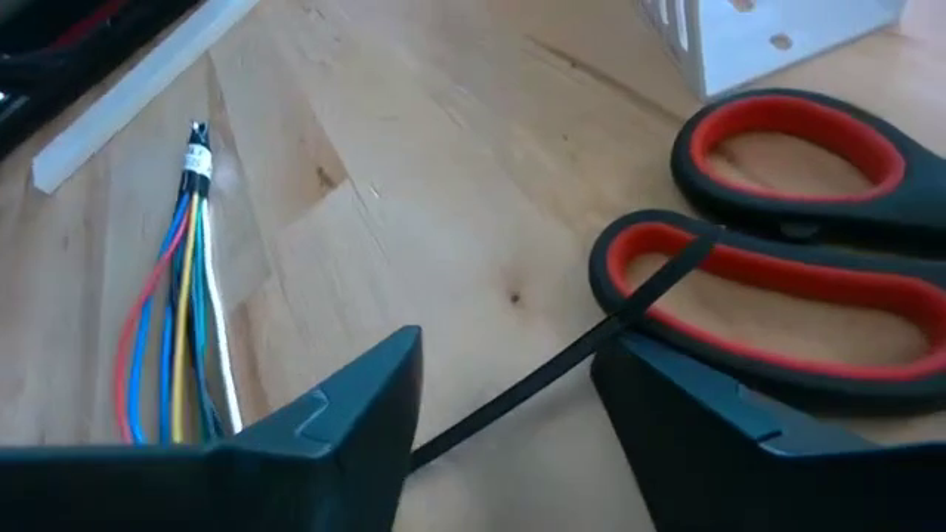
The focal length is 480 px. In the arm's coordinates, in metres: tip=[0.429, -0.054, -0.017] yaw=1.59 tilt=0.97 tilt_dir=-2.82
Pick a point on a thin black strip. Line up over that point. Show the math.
Thin black strip: pixel (593, 348)
Where the gripper would land: (519, 349)
Error right in the image ~ 0.018 m
Error up in the image ~ -0.006 m
Image right, in the arm's axes = (cos(yaw), sin(yaw)) = (cos(1.59), sin(1.59)) = (-0.019, 1.000)
Image up, in the arm's axes = (-sin(yaw), cos(yaw)) = (-1.000, -0.019)
Move = error right * image right + error up * image up = 0.018 * (-0.019, 1.000) + (-0.006) * (-1.000, -0.019) = (0.006, 0.018) m
Goal = tip + move = (0.429, -0.054) + (0.006, 0.018) = (0.435, -0.036) m
Length of the move = sqrt(0.006**2 + 0.018**2) = 0.019 m
Already lined up (within 0.02 m)? 0.019 < 0.02, so yes
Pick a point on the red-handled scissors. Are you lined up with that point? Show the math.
Red-handled scissors: pixel (785, 253)
Where the gripper would land: (519, 349)
Error right in the image ~ 0.054 m
Error up in the image ~ 0.005 m
Image right, in the arm's axes = (cos(yaw), sin(yaw)) = (cos(1.59), sin(1.59)) = (-0.019, 1.000)
Image up, in the arm's axes = (-sin(yaw), cos(yaw)) = (-1.000, -0.019)
Move = error right * image right + error up * image up = 0.054 * (-0.019, 1.000) + 0.005 * (-1.000, -0.019) = (-0.006, 0.054) m
Goal = tip + move = (0.429, -0.054) + (-0.006, 0.054) = (0.423, 0.000) m
Length of the move = sqrt((-0.006)**2 + 0.054**2) = 0.054 m
Lined up (within 0.02 m)? 0.054 >= 0.02, so no
